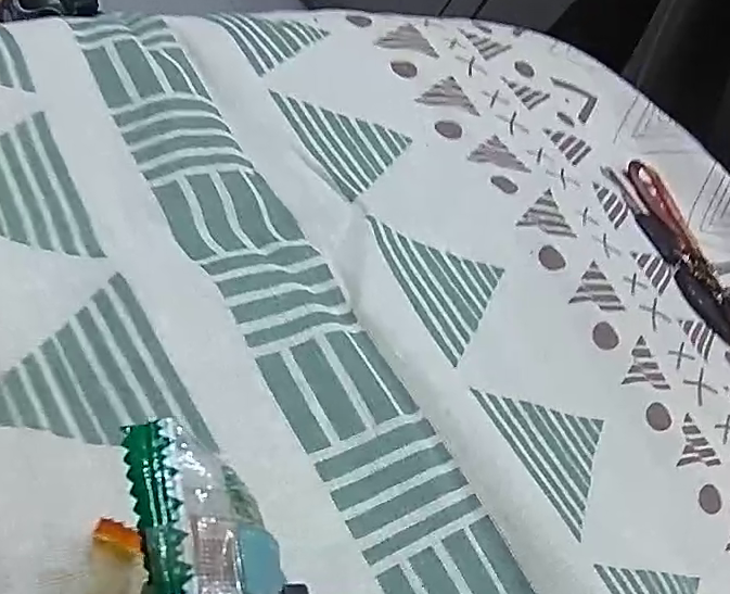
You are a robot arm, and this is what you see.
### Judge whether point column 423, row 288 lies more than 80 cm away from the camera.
No

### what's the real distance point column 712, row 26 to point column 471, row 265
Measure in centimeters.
Approximately 42.8 cm

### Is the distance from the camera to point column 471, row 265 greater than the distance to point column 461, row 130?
No

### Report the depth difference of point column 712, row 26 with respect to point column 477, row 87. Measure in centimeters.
Approximately 15.7 cm

